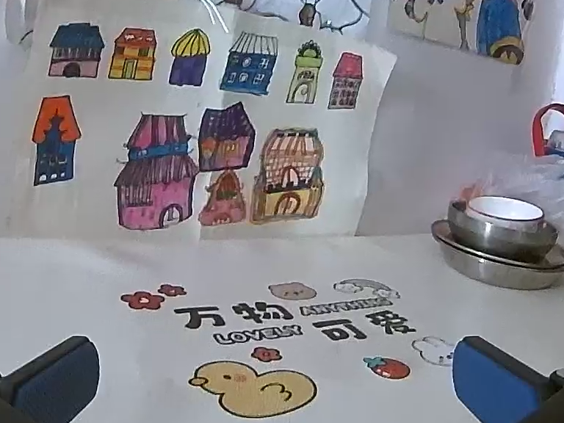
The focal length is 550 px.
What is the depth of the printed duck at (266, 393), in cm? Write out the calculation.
True size: about 7.1 cm
Edges: (188, 381), (312, 401)
Size in the image = sqrt((312 - 188)^2 + (401 - 381)^2) = 126 px
Depth = focal length * true size / size in the image = 550 * 7.1 / 126 = 31.0 cm
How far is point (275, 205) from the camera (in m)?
0.58
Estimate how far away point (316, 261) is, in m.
0.54
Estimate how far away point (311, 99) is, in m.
0.57
